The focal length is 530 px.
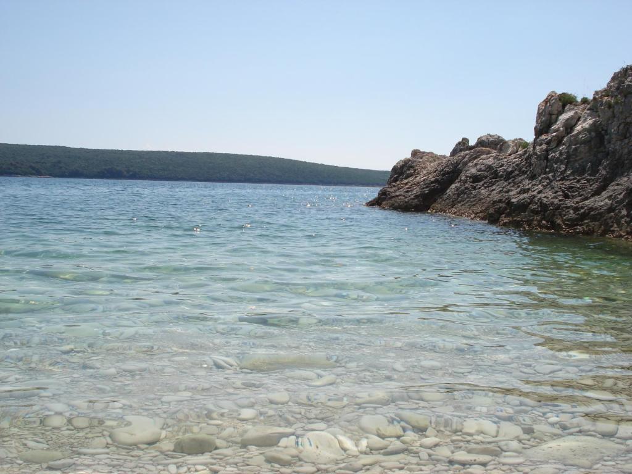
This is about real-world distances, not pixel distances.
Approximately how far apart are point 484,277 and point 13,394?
23.8ft

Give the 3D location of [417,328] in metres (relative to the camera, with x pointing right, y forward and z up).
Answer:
(1.05, 5.53, -0.95)

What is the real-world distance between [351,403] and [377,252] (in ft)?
28.3

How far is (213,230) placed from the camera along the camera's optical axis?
55.3ft

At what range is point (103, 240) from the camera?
12.9 meters

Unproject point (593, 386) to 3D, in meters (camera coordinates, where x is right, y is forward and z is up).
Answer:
(2.04, 3.91, -1.10)

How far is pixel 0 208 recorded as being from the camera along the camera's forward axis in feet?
79.2

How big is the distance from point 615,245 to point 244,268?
1011 centimetres

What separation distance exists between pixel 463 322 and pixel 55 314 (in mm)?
4461

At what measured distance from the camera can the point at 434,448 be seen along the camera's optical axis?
3029mm

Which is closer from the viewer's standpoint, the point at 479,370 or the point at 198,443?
the point at 198,443

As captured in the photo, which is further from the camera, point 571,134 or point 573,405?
point 571,134

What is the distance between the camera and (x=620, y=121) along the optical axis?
16.6m

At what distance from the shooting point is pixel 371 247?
1296 cm

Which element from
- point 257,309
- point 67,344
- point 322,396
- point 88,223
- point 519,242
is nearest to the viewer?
point 322,396

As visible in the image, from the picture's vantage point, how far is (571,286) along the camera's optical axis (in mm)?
8117

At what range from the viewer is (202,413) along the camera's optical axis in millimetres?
3424

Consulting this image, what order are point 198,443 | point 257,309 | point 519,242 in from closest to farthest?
point 198,443 → point 257,309 → point 519,242

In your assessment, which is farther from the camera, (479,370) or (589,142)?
(589,142)

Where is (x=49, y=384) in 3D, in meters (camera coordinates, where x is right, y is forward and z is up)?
(-1.93, 3.85, -1.06)

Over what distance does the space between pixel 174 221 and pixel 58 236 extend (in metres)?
6.69

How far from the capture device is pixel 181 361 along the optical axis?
4.40 meters

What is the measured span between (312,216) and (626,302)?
19.4m
